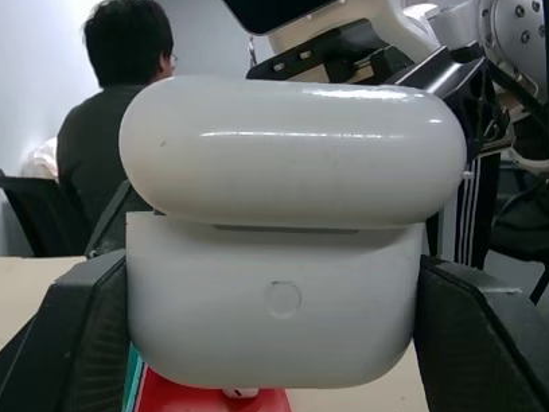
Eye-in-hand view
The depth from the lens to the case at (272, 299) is 8.7 centimetres.
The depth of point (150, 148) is 8.0 centimetres.
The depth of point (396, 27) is 20.1 centimetres.
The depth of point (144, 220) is 8.9 centimetres.
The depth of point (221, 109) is 8.1 centimetres.
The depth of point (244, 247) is 8.7 centimetres.
